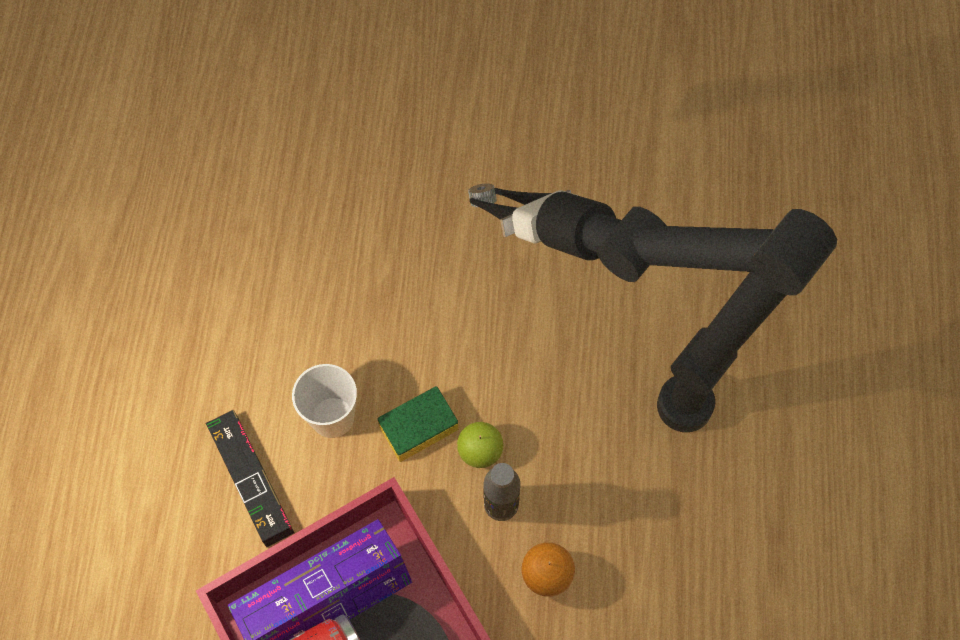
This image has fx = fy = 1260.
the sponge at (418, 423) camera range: 1.79 meters
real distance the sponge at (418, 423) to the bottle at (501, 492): 0.19 meters
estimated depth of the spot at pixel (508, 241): 1.94 meters
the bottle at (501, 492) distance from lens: 1.66 meters
